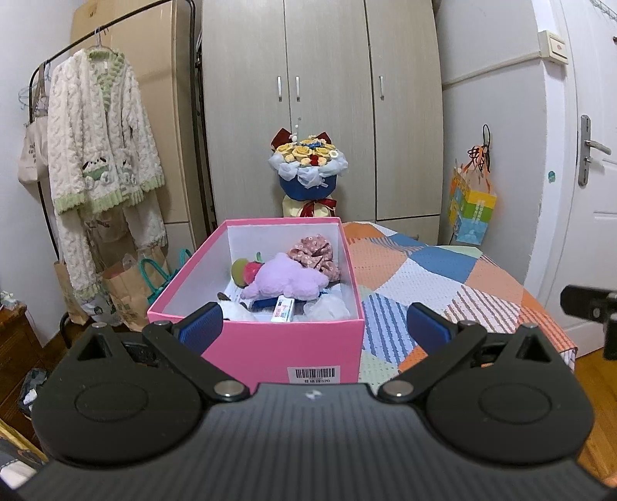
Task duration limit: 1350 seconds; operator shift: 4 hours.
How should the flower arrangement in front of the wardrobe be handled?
Hold it gently by its base, keeping it upright.
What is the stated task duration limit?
1350 seconds
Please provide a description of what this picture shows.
A two-fingered gripper faces an open pink box of soft toys and other small items on a table with a patchwork-patterned cover, in a room with a tall wardrobe, a clothes rack and a white door.
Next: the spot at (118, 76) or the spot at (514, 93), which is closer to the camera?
Measured from the camera, the closer of the spot at (118, 76) and the spot at (514, 93) is the spot at (514, 93).
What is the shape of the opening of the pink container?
Roughly rectangular
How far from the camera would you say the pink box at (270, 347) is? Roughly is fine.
The pink box at (270, 347) is at a depth of 241mm.
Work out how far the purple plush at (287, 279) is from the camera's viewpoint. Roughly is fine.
The depth at the purple plush at (287, 279) is 392mm.
